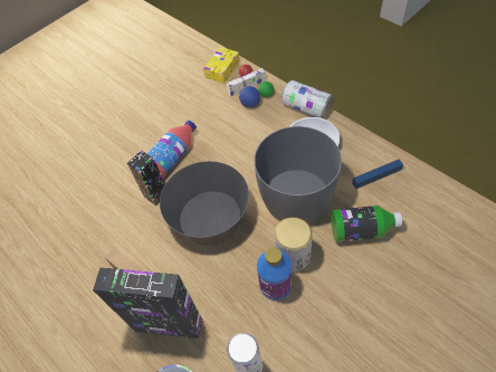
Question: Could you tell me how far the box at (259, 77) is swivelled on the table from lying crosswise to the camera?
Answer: 28 degrees

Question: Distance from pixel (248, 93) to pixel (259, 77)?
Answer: 100 millimetres

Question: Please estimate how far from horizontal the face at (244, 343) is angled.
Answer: 0 degrees

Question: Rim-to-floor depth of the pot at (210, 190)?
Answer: 84 millimetres

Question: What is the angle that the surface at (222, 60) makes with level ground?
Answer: 1 degree

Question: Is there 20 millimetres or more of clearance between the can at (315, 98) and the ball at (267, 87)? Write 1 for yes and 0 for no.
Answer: 1

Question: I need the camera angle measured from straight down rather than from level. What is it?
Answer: 35 degrees

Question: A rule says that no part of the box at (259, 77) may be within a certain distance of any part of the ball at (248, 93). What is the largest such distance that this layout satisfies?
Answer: 28 millimetres

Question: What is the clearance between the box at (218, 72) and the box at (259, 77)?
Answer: 39 millimetres

